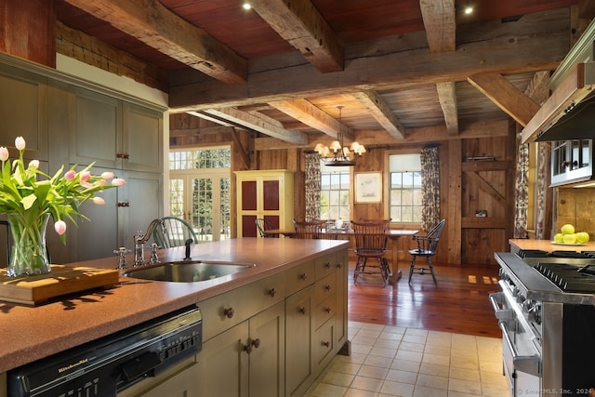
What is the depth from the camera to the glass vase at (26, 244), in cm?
129.6
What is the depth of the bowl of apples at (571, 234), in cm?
282.2
